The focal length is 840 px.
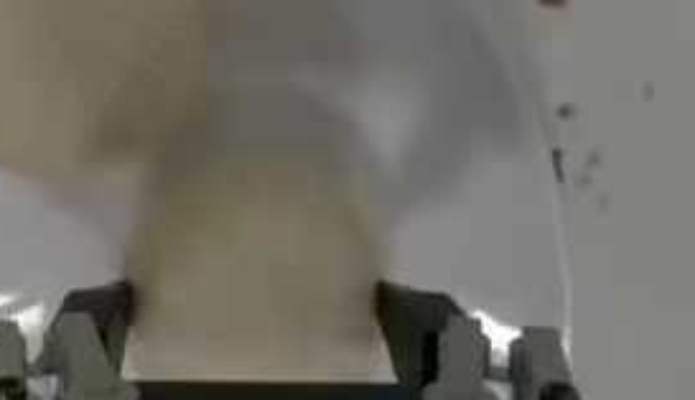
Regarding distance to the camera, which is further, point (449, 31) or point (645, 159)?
point (645, 159)

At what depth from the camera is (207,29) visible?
238 mm

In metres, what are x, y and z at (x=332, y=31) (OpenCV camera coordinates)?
(-0.005, -0.051, 0.249)

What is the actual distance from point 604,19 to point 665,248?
7.8 centimetres

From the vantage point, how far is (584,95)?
0.281 meters

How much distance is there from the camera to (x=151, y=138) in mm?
235

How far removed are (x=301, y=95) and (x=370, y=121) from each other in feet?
0.074

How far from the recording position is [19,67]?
21.0cm

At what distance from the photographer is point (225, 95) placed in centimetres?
24.6

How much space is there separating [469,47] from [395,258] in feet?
0.224

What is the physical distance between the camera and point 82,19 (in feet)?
0.694

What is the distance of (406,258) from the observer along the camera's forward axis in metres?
0.267

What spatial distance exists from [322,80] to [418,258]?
63 mm

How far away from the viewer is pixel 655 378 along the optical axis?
0.298 metres

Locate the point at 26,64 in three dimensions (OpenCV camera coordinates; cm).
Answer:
(-8.5, -3.6, 21.0)

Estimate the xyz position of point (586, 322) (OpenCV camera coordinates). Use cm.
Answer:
(7.5, 3.8, 29.0)

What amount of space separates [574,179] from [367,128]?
72 millimetres

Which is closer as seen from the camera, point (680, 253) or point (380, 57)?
point (380, 57)

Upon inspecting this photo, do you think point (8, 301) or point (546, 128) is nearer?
point (8, 301)

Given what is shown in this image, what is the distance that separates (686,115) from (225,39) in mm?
154

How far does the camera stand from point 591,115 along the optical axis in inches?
11.13
